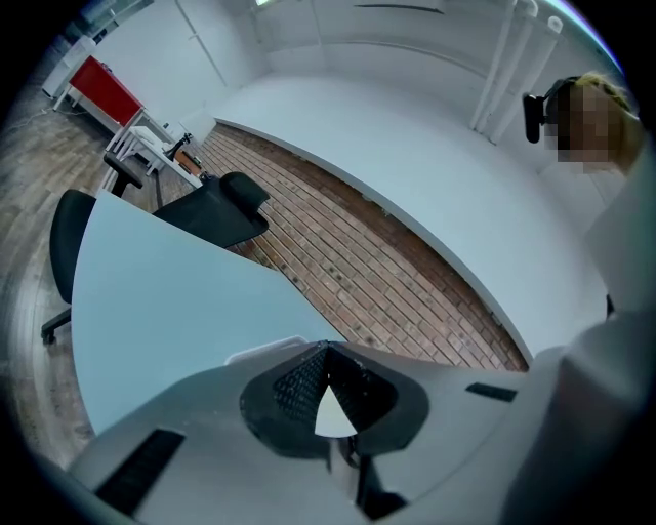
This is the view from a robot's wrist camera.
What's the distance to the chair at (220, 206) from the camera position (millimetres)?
744 millimetres or so.
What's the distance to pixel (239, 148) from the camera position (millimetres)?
1315 millimetres or so.
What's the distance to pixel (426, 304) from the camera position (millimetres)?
750 millimetres or so.
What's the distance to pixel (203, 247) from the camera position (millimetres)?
349 millimetres or so.
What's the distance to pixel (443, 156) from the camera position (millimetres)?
798 millimetres or so.
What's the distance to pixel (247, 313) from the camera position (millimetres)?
298 millimetres or so.
